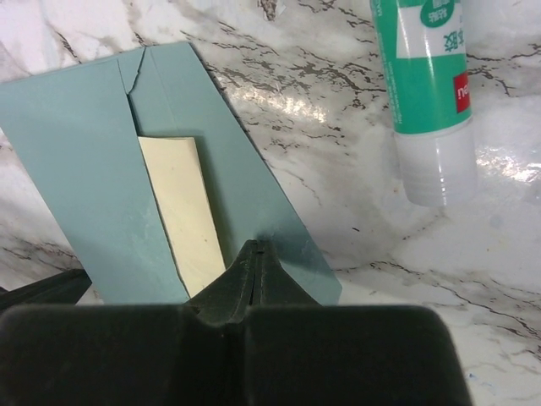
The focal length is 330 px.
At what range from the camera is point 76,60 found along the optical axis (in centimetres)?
13.8

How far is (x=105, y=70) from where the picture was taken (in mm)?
133

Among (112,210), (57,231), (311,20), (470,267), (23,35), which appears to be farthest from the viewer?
(57,231)

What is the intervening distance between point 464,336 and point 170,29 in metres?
0.165

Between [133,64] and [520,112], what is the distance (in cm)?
13.1

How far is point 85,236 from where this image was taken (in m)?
0.200

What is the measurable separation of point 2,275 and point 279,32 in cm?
32.6

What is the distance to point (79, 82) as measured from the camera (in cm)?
14.1

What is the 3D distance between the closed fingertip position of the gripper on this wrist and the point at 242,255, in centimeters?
2.6

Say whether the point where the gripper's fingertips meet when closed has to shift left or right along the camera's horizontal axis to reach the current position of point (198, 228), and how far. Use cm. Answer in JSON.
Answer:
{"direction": "left", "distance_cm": 2.9}

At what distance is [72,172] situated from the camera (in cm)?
17.3

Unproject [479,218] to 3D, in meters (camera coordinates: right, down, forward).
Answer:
(0.069, 0.005, 0.109)

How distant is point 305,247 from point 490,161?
0.244 ft

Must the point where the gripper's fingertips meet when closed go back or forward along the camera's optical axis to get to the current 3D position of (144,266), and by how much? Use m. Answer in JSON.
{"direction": "forward", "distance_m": 0.044}

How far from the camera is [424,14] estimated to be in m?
0.072

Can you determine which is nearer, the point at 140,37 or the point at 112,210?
the point at 140,37

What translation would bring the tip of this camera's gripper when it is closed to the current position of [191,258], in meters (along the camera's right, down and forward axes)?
(-0.036, 0.008, 0.021)

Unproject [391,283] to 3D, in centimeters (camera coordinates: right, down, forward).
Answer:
(4.9, 3.2, 13.6)

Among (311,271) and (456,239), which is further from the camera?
(311,271)

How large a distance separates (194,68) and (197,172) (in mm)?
40

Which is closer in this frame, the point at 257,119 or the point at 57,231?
the point at 257,119

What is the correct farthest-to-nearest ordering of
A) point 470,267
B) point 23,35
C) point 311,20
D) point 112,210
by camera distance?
point 112,210
point 23,35
point 470,267
point 311,20

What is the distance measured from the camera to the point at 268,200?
5.37 inches

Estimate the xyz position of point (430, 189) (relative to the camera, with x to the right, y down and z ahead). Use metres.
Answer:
(0.044, -0.004, 0.091)

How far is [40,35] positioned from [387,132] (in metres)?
0.147

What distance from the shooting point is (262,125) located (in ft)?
0.399

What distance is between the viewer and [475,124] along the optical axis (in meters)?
0.096
